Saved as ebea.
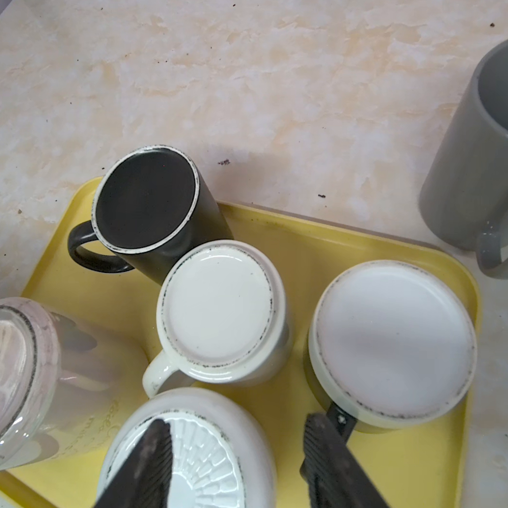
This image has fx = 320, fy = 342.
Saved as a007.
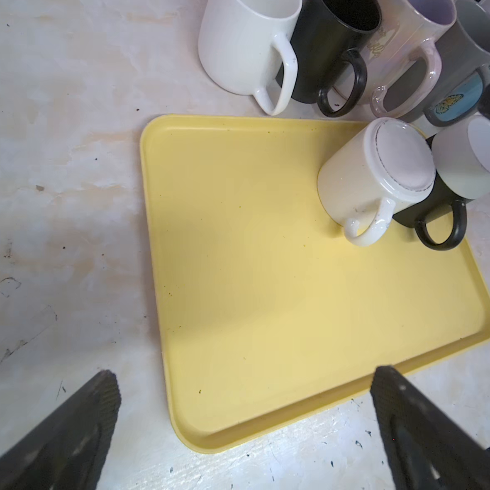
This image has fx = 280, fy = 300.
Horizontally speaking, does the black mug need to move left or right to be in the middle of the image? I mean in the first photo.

right

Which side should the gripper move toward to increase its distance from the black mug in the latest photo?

left

